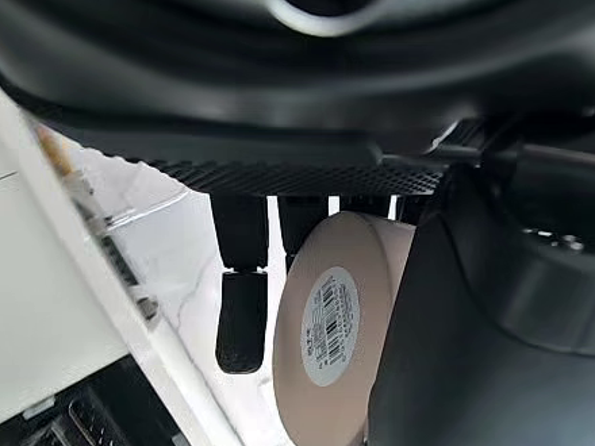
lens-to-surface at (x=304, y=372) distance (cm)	10.9
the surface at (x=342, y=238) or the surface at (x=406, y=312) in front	surface at (x=406, y=312)
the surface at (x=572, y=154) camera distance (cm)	4.7
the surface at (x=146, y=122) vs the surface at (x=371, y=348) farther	surface at (x=371, y=348)
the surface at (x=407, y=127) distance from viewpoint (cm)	5.2
